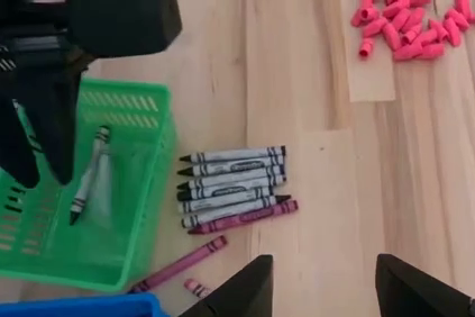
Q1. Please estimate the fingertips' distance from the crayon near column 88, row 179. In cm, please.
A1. I estimate 27.2 centimeters.

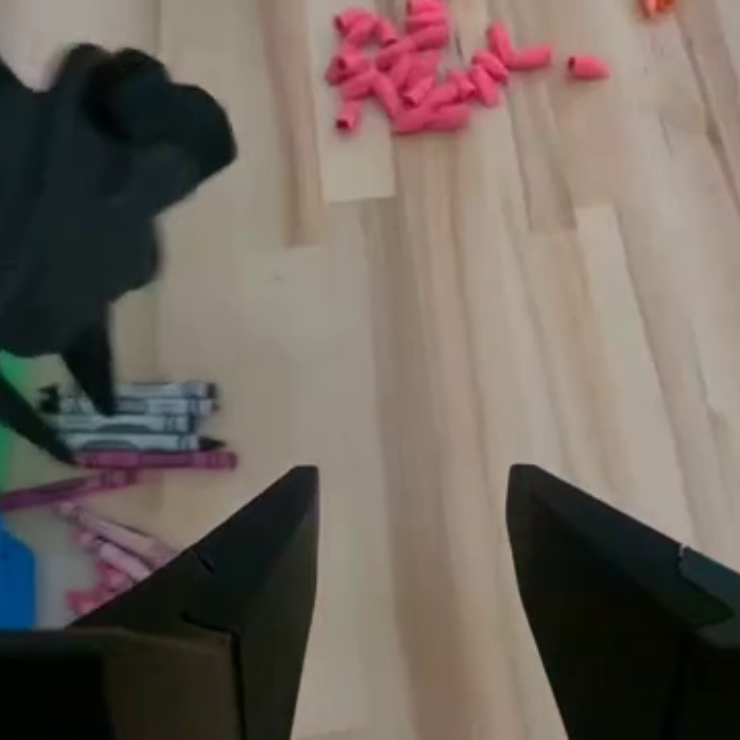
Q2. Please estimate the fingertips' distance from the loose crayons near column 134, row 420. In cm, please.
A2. I estimate 25.7 centimeters.

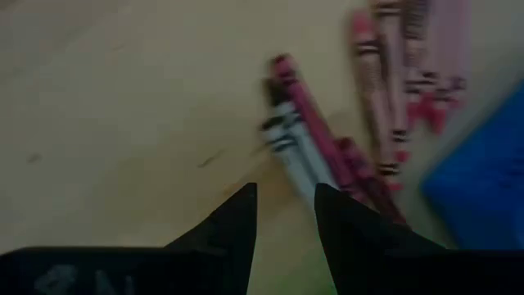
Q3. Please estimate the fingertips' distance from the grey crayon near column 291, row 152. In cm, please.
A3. I estimate 2.3 centimeters.

